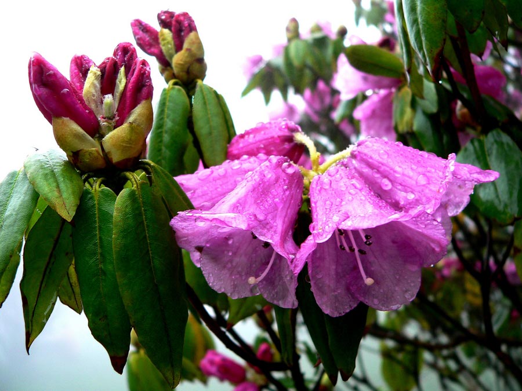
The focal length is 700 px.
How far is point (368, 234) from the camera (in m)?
0.22
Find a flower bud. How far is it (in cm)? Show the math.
Pixel: (97, 107)
Edge pixels: (36, 54), (144, 149)
Size in the image = √((144 - 36)² + (149 - 54)²) = 144 px
Real size ≈ 4.4 cm
Depth = focal length · real size / size in the image = 700 · 4.4 / 144 = 21.4 cm
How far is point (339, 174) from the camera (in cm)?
21.5
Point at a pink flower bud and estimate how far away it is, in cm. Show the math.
Pixel: (58, 95)
Edge pixels: (29, 61), (95, 134)
Size in the image = √((95 - 29)² + (134 - 61)²) = 98 px
Real size ≈ 2.9 cm
Depth = focal length · real size / size in the image = 700 · 2.9 / 98 = 20.7 cm
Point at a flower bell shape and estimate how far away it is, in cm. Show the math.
Pixel: (365, 245)
Edge pixels: (311, 208), (420, 280)
Size in the image = √((420 - 311)² + (280 - 208)²) = 131 px
Real size ≈ 4.0 cm
Depth = focal length · real size / size in the image = 700 · 4.0 / 131 = 21.4 cm
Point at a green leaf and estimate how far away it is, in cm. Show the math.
Pixel: (100, 273)
Edge pixels: (86, 188), (118, 372)
Size in the image = √((118 - 86)² + (372 - 188)²) = 187 px
Real size ≈ 5.4 cm
Depth = focal length · real size / size in the image = 700 · 5.4 / 187 = 20.2 cm
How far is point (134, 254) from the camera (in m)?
0.20
